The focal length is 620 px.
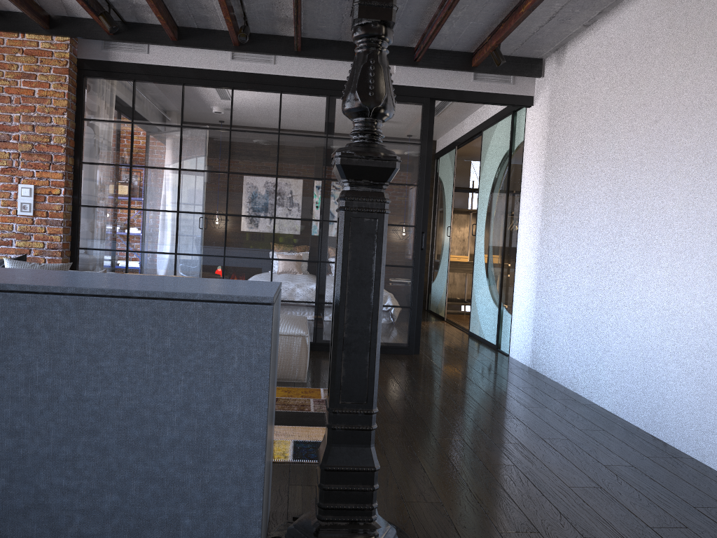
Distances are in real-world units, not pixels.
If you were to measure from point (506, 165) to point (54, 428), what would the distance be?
5.51m

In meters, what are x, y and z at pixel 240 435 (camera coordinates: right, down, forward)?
(-0.31, 0.43, 1.65)

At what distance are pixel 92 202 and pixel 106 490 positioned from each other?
4.34m

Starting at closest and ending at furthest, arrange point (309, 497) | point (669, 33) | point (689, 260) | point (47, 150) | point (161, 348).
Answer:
point (161, 348), point (309, 497), point (689, 260), point (669, 33), point (47, 150)

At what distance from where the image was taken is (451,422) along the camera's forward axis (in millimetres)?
3591

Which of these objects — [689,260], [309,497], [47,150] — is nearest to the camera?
[309,497]

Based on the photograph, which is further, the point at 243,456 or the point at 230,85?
the point at 230,85

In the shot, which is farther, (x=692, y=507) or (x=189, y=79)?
(x=189, y=79)

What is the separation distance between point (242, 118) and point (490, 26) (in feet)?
7.36

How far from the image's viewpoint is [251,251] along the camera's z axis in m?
5.60

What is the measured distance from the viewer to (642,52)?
3.89m

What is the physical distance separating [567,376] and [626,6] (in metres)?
2.63

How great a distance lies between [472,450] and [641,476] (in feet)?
2.56

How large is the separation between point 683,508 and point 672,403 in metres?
0.98

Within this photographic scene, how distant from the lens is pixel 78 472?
5.31 ft

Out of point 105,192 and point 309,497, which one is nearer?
point 309,497

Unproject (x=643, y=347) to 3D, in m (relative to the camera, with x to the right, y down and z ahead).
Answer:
(1.70, 0.45, 3.71)

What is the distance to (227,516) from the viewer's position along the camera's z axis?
1.66m

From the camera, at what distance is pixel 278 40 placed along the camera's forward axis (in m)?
5.28

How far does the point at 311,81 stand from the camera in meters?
5.55

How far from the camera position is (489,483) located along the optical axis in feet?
8.75

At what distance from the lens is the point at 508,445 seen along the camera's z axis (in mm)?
3221

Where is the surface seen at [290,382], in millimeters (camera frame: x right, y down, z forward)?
(-473, 768, 4345)
